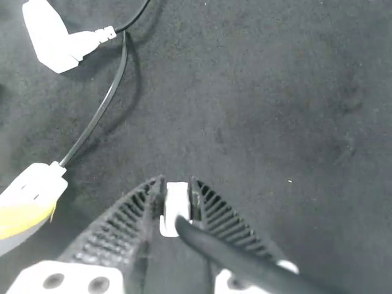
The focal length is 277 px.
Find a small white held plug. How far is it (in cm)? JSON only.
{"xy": [174, 205], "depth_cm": 11.8}
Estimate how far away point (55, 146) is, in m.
0.223
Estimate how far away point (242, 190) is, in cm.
21.7
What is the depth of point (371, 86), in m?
0.220
